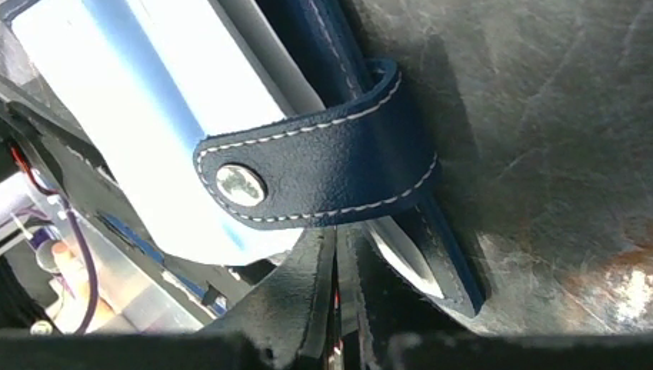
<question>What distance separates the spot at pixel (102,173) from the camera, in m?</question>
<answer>Roughly 0.371 m.</answer>
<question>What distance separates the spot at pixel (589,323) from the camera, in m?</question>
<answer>Roughly 0.112 m.</answer>
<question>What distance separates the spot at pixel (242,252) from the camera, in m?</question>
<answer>Roughly 0.188 m.</answer>
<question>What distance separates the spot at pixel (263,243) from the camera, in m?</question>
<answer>Roughly 0.178 m.</answer>
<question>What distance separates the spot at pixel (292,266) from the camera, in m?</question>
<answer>Roughly 0.106 m.</answer>
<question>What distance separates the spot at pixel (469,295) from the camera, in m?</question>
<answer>Roughly 0.130 m.</answer>
